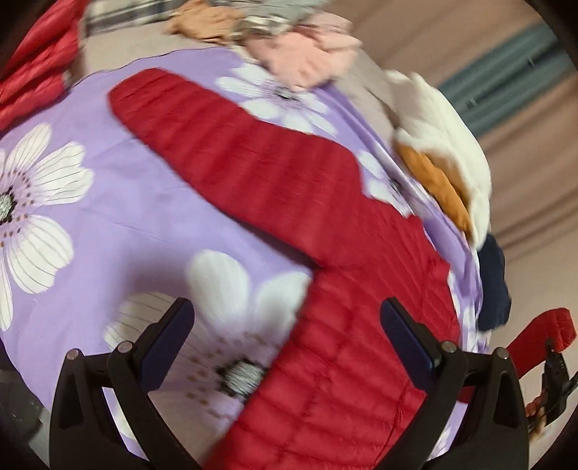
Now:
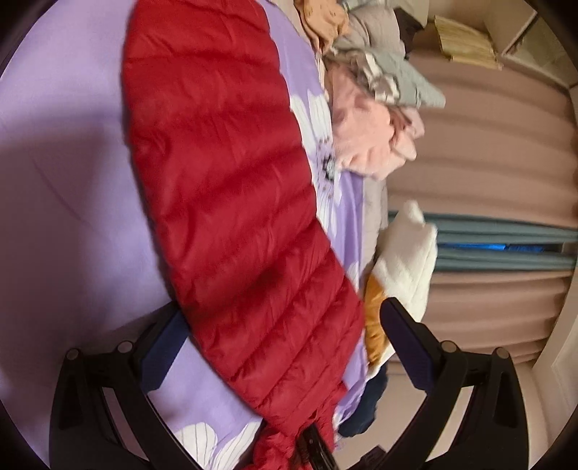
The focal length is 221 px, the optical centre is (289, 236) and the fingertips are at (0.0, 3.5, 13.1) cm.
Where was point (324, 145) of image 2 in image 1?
[269, 85]
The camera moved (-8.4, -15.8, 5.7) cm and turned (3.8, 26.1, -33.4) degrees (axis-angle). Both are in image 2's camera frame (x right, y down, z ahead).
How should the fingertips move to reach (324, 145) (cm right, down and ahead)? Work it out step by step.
In image 1: (269, 85)
Lens distortion: too large to triangulate
Depth by eye: about 31.3 cm
Right of the camera: about 5.3 cm
Down from the camera: about -13.7 cm
Offset = (right, down, depth) - fingertips = (5.3, -13.7, 31.3) - (0.0, 3.5, 13.1) = (5.3, -17.2, 18.2) cm
Would closing now pinch that exact spot? no
